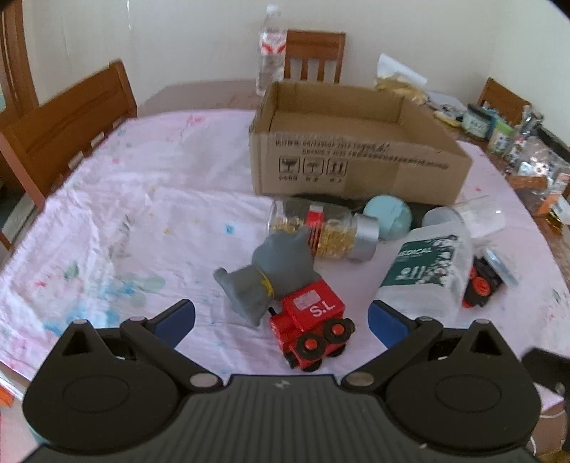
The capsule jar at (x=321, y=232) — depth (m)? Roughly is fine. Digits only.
0.21
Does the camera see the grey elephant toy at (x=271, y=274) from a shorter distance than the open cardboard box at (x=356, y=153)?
Yep.
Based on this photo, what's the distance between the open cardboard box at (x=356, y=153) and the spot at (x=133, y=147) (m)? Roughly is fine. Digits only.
0.35
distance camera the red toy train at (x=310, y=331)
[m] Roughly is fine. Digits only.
0.16
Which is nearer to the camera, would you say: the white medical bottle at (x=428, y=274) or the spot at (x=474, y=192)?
white medical bottle at (x=428, y=274)
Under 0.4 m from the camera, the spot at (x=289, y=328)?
Yep.
